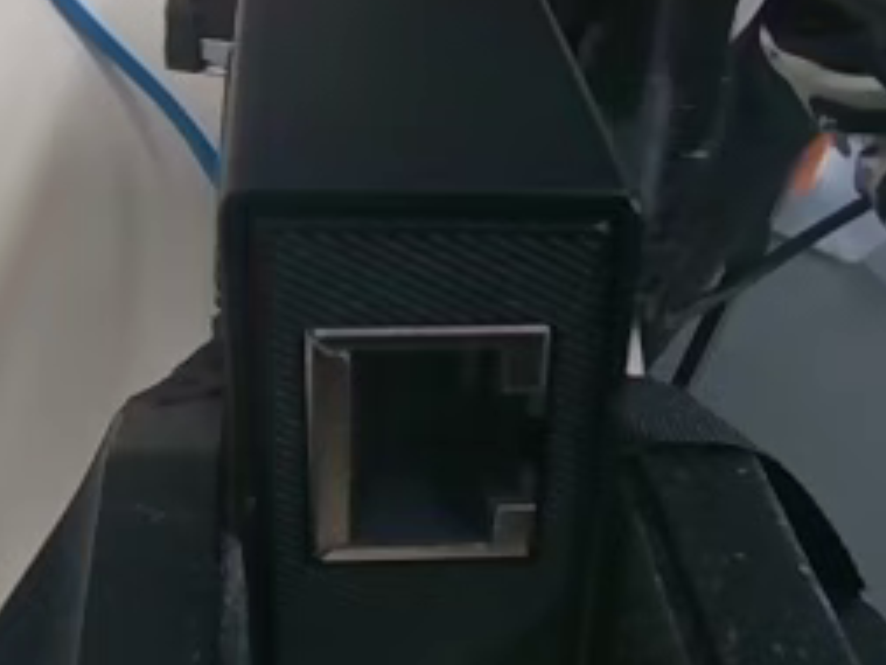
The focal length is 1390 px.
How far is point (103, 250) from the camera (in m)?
0.319
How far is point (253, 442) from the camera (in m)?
0.075
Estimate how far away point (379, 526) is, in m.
0.076
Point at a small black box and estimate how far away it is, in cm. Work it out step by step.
Pixel: (428, 211)
Endpoints: (229, 432), (607, 432)
Apparent size = 607 - 229 = 378 px
Real size ≈ 2.0 cm
Distance from the camera = focal length · real size / apparent size = 1390 · 2.0 / 378 = 7.4 cm
